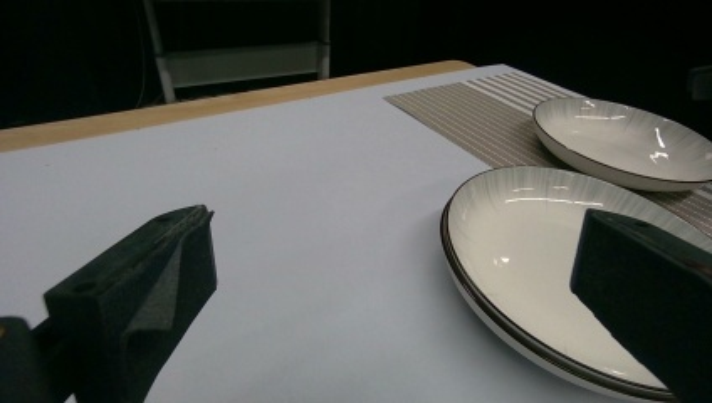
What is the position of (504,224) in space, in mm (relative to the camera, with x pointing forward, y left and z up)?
(282, -115, -17)

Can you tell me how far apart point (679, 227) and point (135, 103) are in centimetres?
176.9

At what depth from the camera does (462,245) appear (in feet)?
0.82

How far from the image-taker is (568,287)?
0.802 ft

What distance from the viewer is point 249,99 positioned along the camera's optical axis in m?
0.47

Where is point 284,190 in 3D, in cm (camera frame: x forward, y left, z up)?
(31.3, 6.2, 1.0)

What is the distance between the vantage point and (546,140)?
37.9cm

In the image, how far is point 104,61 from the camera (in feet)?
4.50

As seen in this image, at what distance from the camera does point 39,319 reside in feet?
0.66

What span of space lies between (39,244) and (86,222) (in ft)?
0.10

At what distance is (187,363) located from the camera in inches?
7.36

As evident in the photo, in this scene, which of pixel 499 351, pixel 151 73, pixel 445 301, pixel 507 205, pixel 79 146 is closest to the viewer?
pixel 499 351

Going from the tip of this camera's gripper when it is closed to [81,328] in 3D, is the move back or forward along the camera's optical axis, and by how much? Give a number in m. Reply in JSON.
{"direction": "back", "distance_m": 0.061}

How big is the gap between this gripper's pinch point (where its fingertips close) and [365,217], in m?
0.18

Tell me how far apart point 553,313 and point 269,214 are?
0.21 m

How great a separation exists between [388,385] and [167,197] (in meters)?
0.22

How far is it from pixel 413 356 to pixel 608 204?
0.20 metres

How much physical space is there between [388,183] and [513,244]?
0.12 m

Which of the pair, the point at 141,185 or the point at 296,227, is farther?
the point at 141,185

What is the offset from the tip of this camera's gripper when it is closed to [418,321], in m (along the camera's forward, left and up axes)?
(0.106, -0.028, -0.065)

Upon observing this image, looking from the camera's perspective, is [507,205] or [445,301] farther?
[507,205]

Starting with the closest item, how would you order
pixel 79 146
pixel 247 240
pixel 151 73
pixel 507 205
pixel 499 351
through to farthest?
pixel 499 351 → pixel 247 240 → pixel 507 205 → pixel 79 146 → pixel 151 73

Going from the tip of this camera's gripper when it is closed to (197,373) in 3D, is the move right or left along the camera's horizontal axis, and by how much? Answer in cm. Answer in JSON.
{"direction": "left", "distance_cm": 9.0}

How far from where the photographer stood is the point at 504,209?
0.948ft

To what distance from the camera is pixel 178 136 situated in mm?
372

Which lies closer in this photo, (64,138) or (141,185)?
(141,185)

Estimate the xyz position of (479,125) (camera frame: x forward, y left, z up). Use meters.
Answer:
(0.444, -0.150, 0.094)
